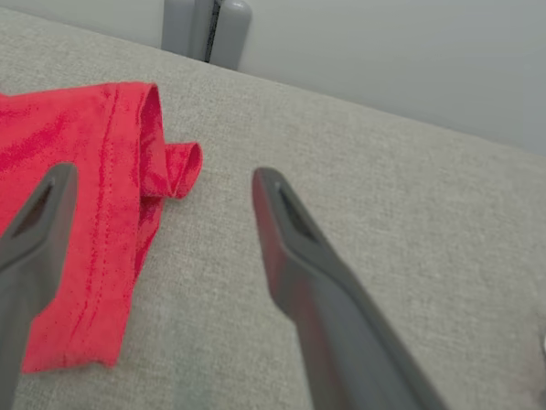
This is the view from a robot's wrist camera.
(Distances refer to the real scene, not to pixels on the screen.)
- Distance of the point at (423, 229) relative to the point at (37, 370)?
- Close to 185 millimetres.
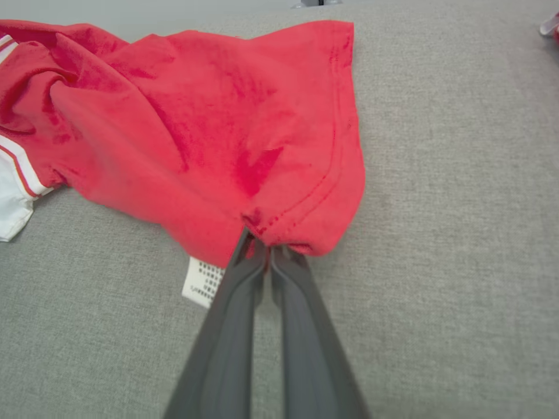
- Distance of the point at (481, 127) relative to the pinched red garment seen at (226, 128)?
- Close to 169 millimetres.
